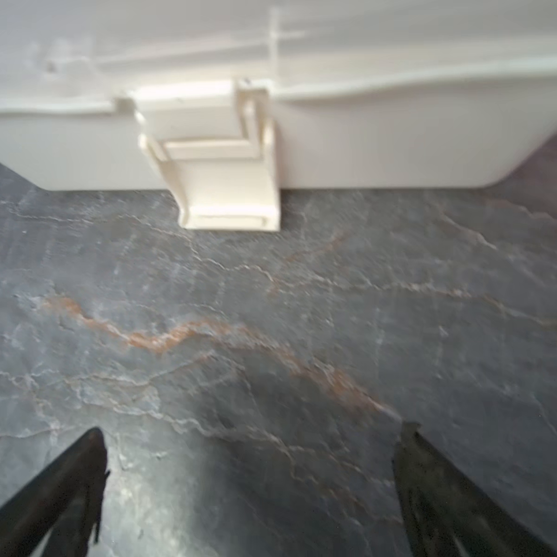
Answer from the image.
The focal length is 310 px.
quick one: wrist camera frame, up or down for the fingers to point at the white toolbox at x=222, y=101
Answer in a sentence.
The gripper should go up.
Is the white latch on the left or right of the gripper as seen in the photo? Answer in a sentence.
I'd say left.
What distance along the pointing axis separates the jaws from the white toolbox? Tell me briefly.
About 3.1 cm.
What is the depth gap between the gripper fingertips and the white latch, along the approach direction only? Answer in a sentence.
I'd say 4.8 cm.
Lateral offset, tool tip to the white toolbox? Tell me briefly.
Estimate: 0.7 cm to the left.
